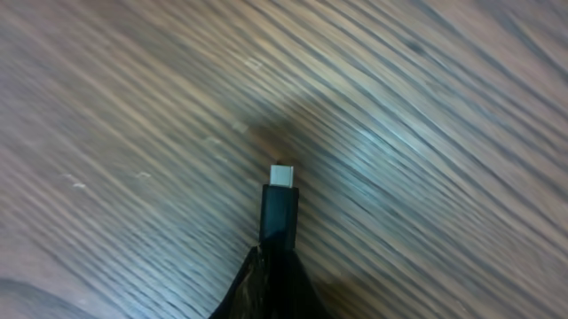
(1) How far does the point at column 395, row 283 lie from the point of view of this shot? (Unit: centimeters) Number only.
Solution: 9.8
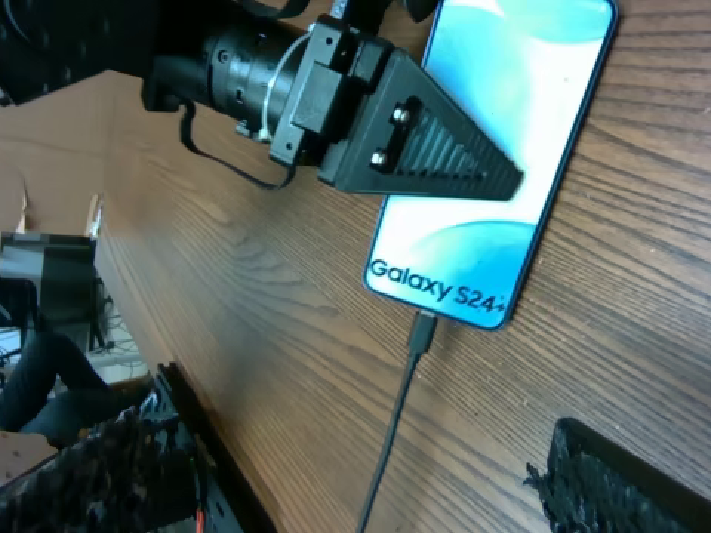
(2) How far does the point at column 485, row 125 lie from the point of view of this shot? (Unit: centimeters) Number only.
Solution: 24.1
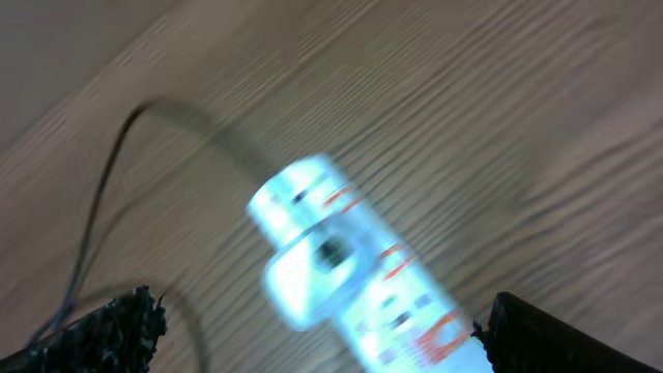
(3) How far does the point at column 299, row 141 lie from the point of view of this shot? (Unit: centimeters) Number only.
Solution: 28.7
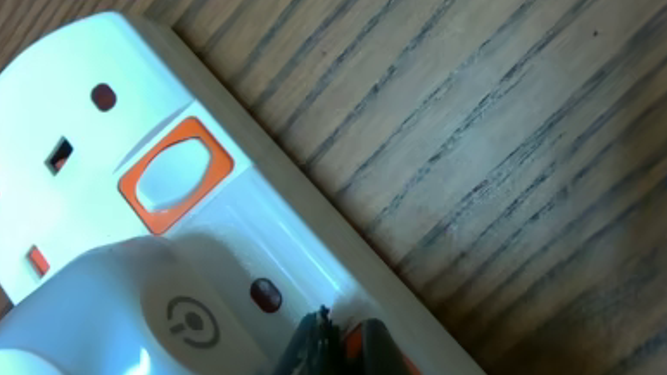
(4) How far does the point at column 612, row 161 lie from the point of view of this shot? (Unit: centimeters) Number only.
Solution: 10.2
